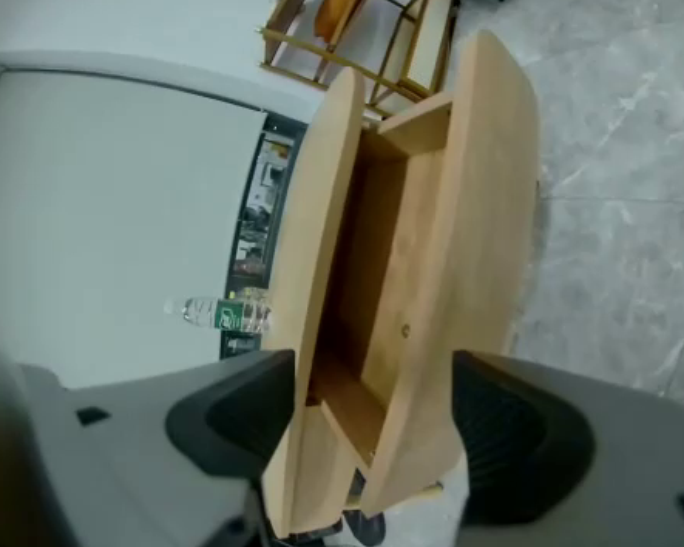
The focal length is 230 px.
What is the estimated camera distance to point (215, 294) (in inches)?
45.24

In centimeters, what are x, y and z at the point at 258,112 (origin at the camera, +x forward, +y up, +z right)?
(99.3, 79.8, -44.4)

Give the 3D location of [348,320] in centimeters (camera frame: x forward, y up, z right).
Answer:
(42.9, -8.6, 1.1)

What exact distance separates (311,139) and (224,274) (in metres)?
0.914

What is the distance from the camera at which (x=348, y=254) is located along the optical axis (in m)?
0.458

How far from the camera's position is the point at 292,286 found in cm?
33.5

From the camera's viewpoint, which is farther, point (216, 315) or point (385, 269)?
point (216, 315)

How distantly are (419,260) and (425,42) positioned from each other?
992 millimetres

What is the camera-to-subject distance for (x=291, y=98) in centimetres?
87.3

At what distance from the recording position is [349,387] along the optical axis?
13.16 inches

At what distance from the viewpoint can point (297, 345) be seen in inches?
10.46

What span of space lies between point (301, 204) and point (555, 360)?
0.564m

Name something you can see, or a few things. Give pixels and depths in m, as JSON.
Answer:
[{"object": "drawer", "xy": [383, 275], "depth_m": 0.336}]

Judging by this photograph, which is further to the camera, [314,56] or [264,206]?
[264,206]

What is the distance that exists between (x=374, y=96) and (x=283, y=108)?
0.457 metres

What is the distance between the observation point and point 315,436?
0.308 meters

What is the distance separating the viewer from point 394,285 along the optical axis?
12.22 inches

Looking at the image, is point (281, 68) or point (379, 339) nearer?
point (379, 339)
